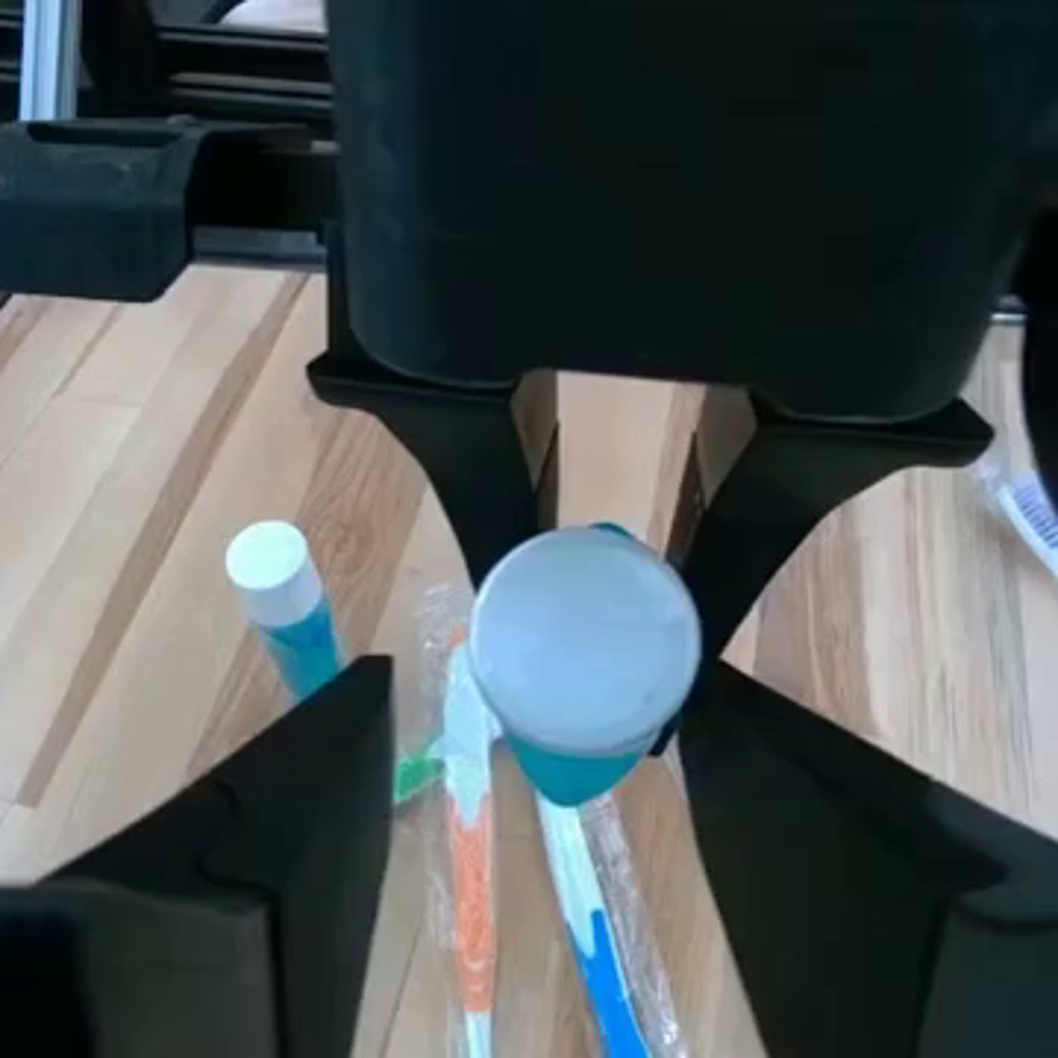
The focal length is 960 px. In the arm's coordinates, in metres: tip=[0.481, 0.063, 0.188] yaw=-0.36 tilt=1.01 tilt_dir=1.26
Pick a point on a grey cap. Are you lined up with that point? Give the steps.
Grey cap: at (586, 636)
Where the gripper would land if lowered straight down: (541, 693)
Offset right in the picture ≈ 0.004 m
Offset up in the picture ≈ -0.002 m
Picture right, in the arm's axes = (cos(yaw), sin(yaw)) = (cos(-0.36), sin(-0.36)) = (0.936, -0.352)
Picture up, in the arm's axes = (-sin(yaw), cos(yaw)) = (0.352, 0.936)
Move = offset right × picture right + offset up × picture up = 0.004 × (0.936, -0.352) + (-0.002) × (0.352, 0.936) = (0.003, -0.003) m
Goal = tip + move = (0.481, 0.063) + (0.003, -0.003) = (0.484, 0.060) m
Length of the move = √(0.003² + (-0.003)²) = 0.004 m
Lined up (within 0.02 m)? 0.004 < 0.02, so yes
